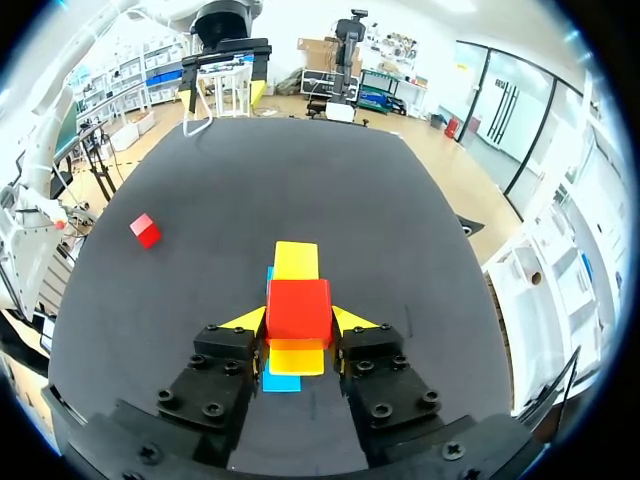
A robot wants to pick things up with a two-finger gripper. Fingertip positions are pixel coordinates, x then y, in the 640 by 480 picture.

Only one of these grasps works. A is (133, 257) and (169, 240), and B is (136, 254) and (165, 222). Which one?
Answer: B

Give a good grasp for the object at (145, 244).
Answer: [[131, 242], [165, 225]]

